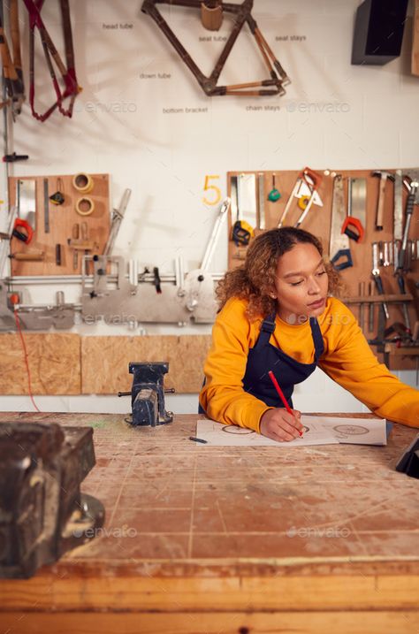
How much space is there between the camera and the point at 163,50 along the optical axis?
322 cm

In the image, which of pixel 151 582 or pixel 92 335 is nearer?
pixel 151 582

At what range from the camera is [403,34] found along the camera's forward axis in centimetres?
318

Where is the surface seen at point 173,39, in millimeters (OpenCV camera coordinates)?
(-245, -1898, 3098)

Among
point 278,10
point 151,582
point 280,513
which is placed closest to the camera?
point 151,582

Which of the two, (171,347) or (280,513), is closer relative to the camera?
(280,513)

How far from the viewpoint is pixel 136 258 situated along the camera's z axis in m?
3.31

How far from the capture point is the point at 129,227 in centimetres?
330

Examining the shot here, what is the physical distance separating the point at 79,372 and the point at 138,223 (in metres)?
1.17

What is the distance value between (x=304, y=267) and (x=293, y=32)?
7.74 feet

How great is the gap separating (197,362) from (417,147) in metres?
2.22

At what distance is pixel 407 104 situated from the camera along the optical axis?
10.7ft

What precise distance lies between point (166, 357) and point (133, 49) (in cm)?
221

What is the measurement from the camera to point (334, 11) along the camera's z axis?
319 cm

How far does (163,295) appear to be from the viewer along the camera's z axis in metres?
3.24

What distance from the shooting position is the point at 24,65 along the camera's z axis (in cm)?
326

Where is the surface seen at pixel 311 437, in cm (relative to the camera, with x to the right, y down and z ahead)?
(32, 37, 141)

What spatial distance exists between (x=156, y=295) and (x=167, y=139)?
1134mm

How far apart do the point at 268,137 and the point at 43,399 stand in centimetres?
251

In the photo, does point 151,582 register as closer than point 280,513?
Yes

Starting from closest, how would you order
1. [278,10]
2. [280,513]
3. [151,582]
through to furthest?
[151,582] → [280,513] → [278,10]

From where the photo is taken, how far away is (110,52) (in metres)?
3.24

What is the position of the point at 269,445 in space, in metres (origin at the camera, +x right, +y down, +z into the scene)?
(0.18, 0.38, 1.34)
